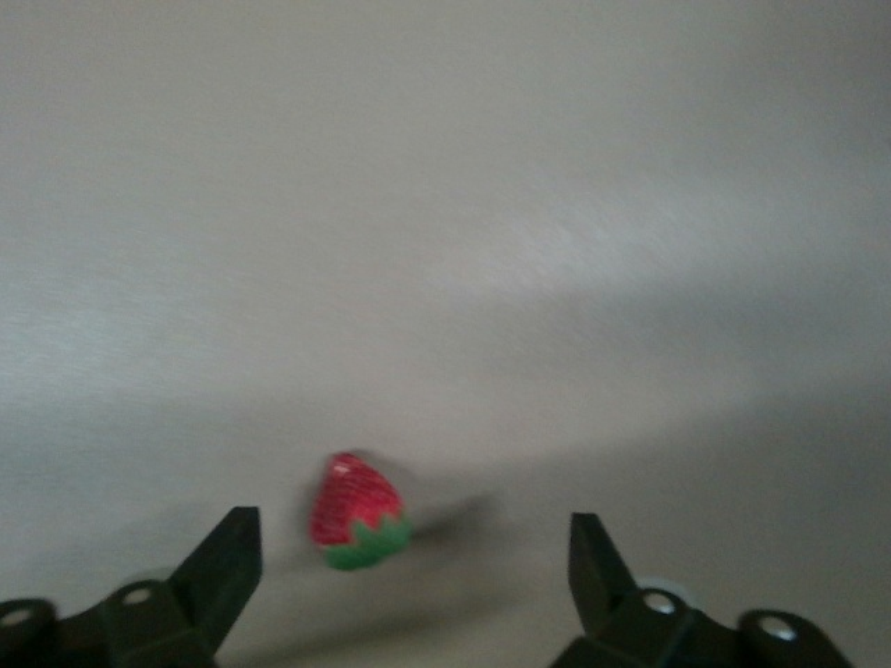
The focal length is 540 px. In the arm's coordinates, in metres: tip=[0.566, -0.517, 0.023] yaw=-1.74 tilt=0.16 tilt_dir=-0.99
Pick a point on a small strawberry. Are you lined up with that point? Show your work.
Small strawberry: at (359, 528)
Where the gripper would land: (414, 531)
Offset right in the picture ≈ -0.017 m
Offset up in the picture ≈ 0.005 m
Picture right, in the arm's axes = (cos(yaw), sin(yaw)) = (cos(-1.74), sin(-1.74)) = (-0.168, -0.986)
Picture up, in the arm's axes = (-sin(yaw), cos(yaw)) = (0.986, -0.168)
Move = offset right * picture right + offset up * picture up = -0.017 * (-0.168, -0.986) + 0.005 * (0.986, -0.168) = (0.008, 0.016) m
New position = tip + move = (0.566, -0.517) + (0.008, 0.016) = (0.574, -0.501) m
Distance to move = sqrt(0.008^2 + 0.016^2) = 0.018 m
Lined up (within 0.02 m)? 0.018 < 0.02, so yes
